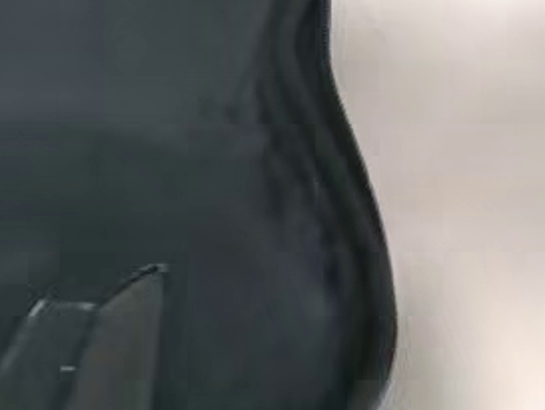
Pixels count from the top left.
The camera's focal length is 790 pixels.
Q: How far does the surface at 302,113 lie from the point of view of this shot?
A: 0.181 m.
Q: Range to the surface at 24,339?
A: 0.076 m.
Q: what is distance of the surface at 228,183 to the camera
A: 0.166 m.
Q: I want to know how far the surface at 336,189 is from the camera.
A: 0.167 m.
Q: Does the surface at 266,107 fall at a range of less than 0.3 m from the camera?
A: Yes.
